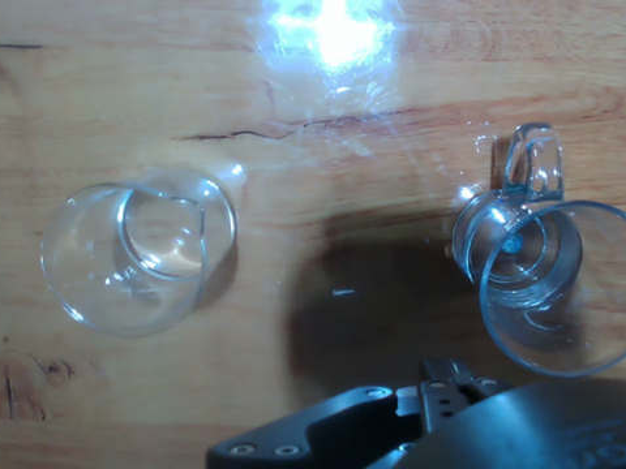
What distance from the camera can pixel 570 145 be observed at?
15.78 inches

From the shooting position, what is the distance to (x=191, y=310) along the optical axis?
0.437 meters

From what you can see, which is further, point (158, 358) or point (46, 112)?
point (158, 358)

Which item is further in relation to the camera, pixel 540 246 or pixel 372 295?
pixel 372 295

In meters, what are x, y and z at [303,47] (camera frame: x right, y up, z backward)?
(-0.006, 0.125, -0.396)

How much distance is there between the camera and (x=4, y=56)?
405 millimetres

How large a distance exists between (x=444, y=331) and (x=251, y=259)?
15.1 cm

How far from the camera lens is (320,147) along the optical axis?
1.342 feet

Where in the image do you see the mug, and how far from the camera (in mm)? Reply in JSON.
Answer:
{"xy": [558, 282], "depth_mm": 390}

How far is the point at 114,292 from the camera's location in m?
0.435

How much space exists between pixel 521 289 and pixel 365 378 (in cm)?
13.2

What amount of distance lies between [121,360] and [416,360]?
21.9 cm

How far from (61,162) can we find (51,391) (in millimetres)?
173

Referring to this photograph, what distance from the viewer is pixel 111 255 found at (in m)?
0.429

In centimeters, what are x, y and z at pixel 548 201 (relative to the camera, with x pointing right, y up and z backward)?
(12.7, 1.8, -31.3)

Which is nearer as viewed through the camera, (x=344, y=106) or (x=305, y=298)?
(x=344, y=106)

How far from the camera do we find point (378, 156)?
40.8cm

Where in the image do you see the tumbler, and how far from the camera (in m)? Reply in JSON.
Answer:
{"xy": [141, 254], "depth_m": 0.429}

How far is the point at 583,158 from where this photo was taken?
0.402 m
